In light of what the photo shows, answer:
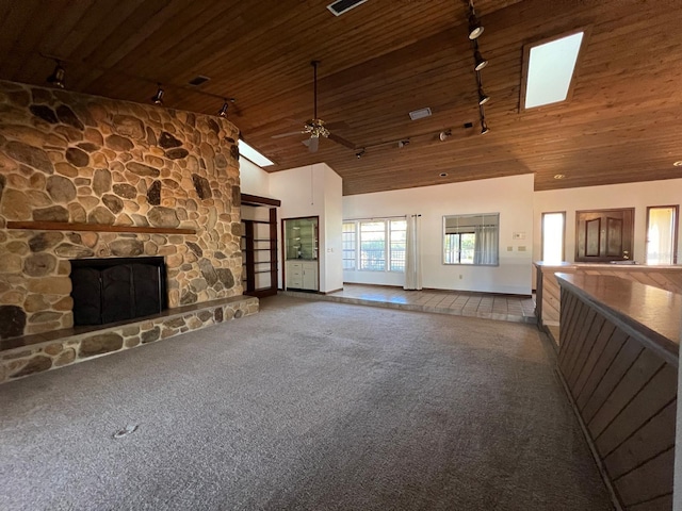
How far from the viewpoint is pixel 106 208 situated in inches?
159

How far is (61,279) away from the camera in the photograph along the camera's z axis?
363 centimetres

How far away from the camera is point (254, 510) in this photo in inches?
55.6

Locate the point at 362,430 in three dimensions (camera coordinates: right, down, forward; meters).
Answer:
(0.15, 1.23, 2.02)

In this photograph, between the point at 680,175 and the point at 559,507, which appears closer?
the point at 559,507

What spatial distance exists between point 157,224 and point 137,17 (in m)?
2.69

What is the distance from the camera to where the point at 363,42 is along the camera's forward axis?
10.7 feet

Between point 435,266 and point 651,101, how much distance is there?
4578mm

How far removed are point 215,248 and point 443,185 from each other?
5.40 m

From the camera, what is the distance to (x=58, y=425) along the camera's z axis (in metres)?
2.14

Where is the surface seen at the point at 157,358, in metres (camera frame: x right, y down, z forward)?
(-2.19, 1.23, 3.44)

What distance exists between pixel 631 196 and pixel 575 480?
24.8ft

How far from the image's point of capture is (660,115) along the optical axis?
4270mm

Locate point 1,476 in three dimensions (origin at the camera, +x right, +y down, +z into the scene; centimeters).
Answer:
(-195, 127, 166)

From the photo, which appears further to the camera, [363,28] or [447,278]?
[447,278]

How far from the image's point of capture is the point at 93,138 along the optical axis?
3912 mm

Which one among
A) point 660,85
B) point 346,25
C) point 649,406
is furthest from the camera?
point 660,85

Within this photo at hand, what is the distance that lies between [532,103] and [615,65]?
3.06ft

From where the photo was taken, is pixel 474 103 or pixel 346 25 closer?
pixel 346 25

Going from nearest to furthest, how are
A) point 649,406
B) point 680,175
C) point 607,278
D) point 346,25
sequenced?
1. point 649,406
2. point 607,278
3. point 346,25
4. point 680,175

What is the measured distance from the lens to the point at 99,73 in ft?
11.4

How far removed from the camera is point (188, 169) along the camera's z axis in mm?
4910

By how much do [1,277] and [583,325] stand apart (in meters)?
5.88
